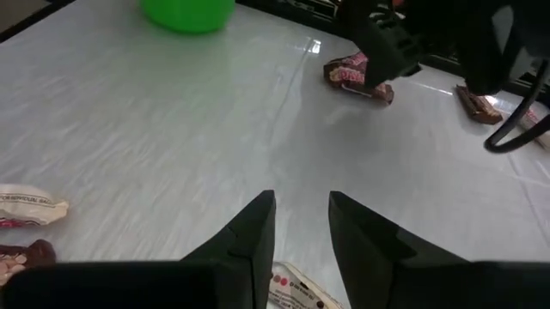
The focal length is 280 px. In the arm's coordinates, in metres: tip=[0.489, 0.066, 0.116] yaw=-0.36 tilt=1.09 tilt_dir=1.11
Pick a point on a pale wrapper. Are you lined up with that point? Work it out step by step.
Pale wrapper: pixel (296, 292)
Spot straight below the gripper: (258, 288)
Error right in the image: about 0.023 m
Error up in the image: about -0.005 m
Image right, in the arm's axes = (cos(yaw), sin(yaw)) = (cos(-0.36), sin(-0.36)) = (0.936, -0.352)
Image up, in the arm's axes = (-sin(yaw), cos(yaw)) = (0.352, 0.936)
Move = error right * image right + error up * image up = 0.023 * (0.936, -0.352) + (-0.005) * (0.352, 0.936) = (0.020, -0.013) m
Target = tip + move = (0.489, 0.066) + (0.020, -0.013) = (0.509, 0.053) m
Distance to move = sqrt(0.020^2 + (-0.013)^2) = 0.024 m
Lined up (within 0.02 m)? 0.024 >= 0.02, so no
